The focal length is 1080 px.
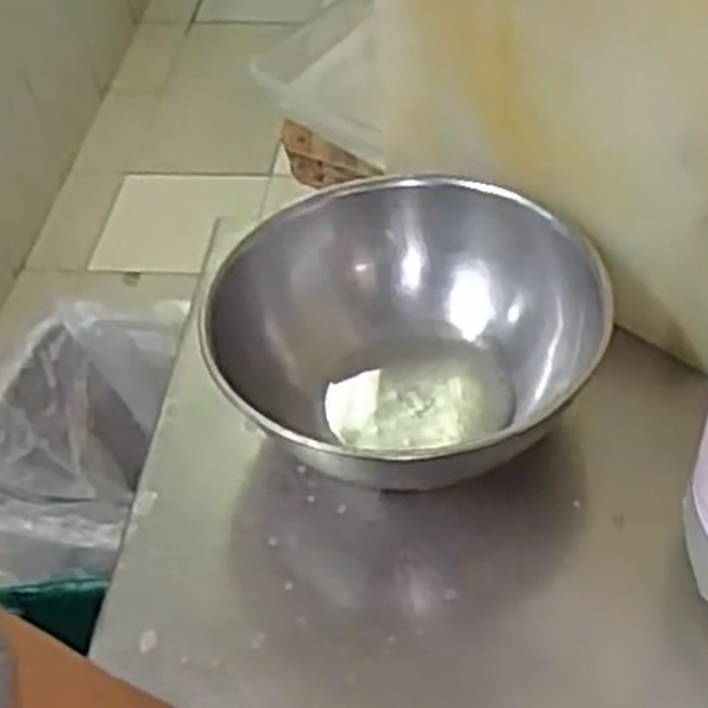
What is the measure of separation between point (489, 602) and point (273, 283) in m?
0.22

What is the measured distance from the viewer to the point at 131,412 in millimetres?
1220

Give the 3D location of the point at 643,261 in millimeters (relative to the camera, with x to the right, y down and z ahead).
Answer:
(170, -54, 623)

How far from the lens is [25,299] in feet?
7.36

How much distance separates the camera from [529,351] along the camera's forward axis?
2.031ft

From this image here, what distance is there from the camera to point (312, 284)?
0.63 m

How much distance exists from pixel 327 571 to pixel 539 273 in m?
0.21

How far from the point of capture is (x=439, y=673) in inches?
20.64

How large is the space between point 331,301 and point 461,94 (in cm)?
14.9

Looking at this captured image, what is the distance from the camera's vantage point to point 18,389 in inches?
47.31

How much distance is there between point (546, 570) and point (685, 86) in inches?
10.10

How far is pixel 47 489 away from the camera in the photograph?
1131 mm

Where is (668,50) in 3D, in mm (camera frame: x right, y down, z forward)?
(154, -147, 522)

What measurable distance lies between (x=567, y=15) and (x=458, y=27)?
10.0 centimetres

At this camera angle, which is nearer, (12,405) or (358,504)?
(358,504)

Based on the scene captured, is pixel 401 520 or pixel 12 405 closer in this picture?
pixel 401 520

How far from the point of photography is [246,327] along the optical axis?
64.5 cm

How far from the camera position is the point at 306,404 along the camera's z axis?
0.64 meters

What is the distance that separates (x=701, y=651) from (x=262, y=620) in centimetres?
22.5

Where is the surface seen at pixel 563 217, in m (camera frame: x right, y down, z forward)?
(0.125, -0.081, 0.640)
